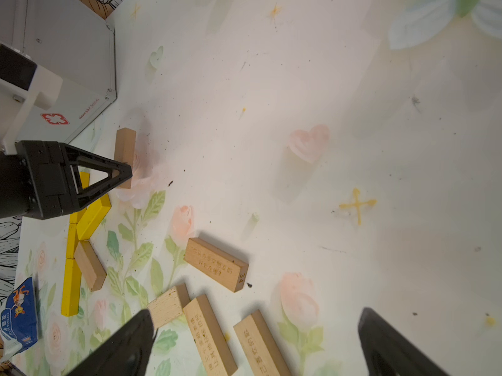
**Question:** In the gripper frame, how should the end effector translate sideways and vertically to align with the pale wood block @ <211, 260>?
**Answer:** 4.7 cm left and 6.7 cm down

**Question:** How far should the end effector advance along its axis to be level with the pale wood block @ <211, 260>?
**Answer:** 10.7 cm

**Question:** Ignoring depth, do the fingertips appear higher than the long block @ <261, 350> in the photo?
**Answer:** Yep

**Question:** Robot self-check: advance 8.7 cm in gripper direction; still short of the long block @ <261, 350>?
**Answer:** Nope

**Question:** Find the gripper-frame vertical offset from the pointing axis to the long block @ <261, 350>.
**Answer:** 10.7 cm down

